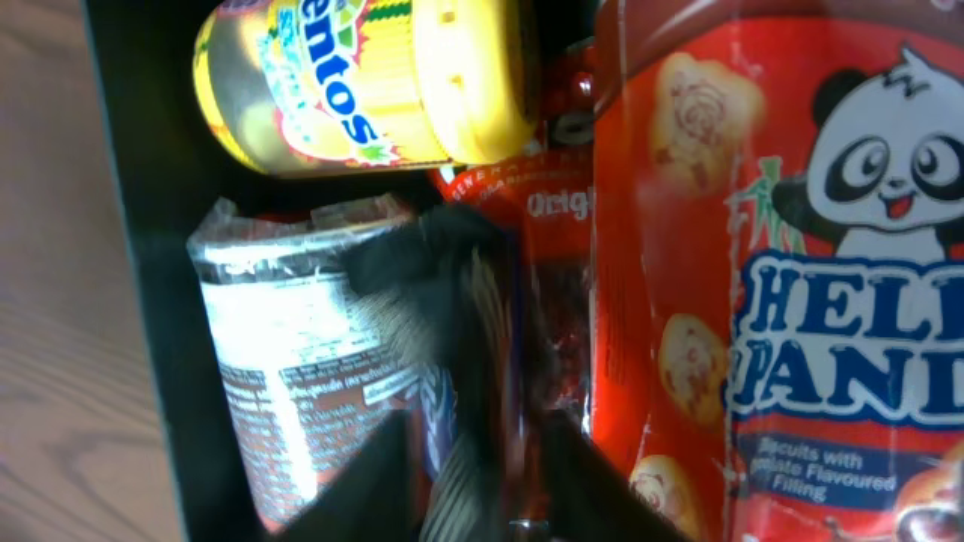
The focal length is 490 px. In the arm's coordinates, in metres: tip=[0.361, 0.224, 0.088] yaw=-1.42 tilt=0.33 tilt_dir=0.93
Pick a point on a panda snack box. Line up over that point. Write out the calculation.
Panda snack box: at (777, 325)
Where the gripper would land: (511, 369)
Error right in the picture ~ 0.051 m
Error up in the picture ~ 0.028 m
Picture right, in the arm's axes = (cos(yaw), sin(yaw)) = (cos(-1.42), sin(-1.42)) = (0.150, -0.989)
Picture up, in the arm's axes = (-sin(yaw), cos(yaw)) = (0.989, 0.150)
Move = error right * picture right + error up * picture up = 0.051 * (0.150, -0.989) + 0.028 * (0.989, 0.150) = (0.035, -0.046) m
New position = tip + move = (0.361, 0.224) + (0.035, -0.046) = (0.396, 0.178) m
Distance to move = sqrt(0.035**2 + (-0.046)**2) = 0.058 m
Lined up before moving (within 0.02 m)? 0.058 >= 0.02, so no
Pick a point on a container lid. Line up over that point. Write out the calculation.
Container lid: at (476, 59)
Where the gripper would land: (511, 369)
Error right in the picture ~ -0.008 m
Error up in the picture ~ 0.078 m
Picture right, in the arm's axes = (cos(yaw), sin(yaw)) = (cos(-1.42), sin(-1.42)) = (0.150, -0.989)
Picture up, in the arm's axes = (-sin(yaw), cos(yaw)) = (0.989, 0.150)
Move = error right * picture right + error up * picture up = -0.008 * (0.150, -0.989) + 0.078 * (0.989, 0.150) = (0.076, 0.020) m
New position = tip + move = (0.361, 0.224) + (0.076, 0.020) = (0.437, 0.244) m
Distance to move = sqrt(0.076**2 + 0.020**2) = 0.079 m
Lined up before moving (within 0.02 m)? 0.079 >= 0.02, so no
